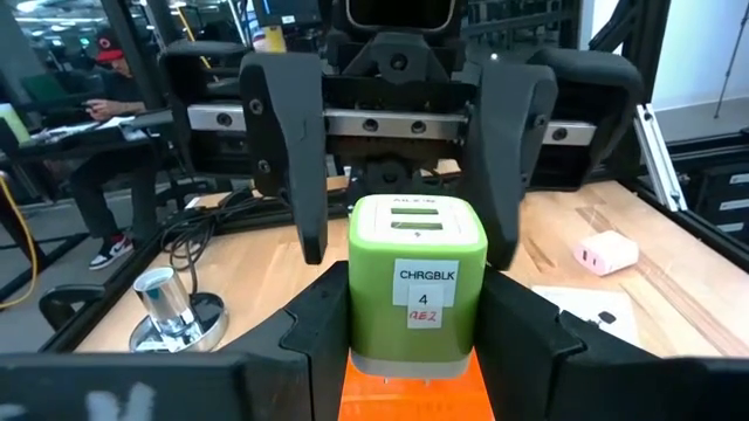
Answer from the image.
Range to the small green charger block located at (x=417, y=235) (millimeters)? 89 mm.
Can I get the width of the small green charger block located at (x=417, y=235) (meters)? Maybe 0.030 m.
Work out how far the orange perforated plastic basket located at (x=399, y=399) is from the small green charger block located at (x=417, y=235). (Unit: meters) About 0.197 m.
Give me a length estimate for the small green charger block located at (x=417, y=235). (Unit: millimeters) Estimated 47 mm.
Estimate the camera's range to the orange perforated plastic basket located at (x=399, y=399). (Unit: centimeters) It's 24.8 cm away.
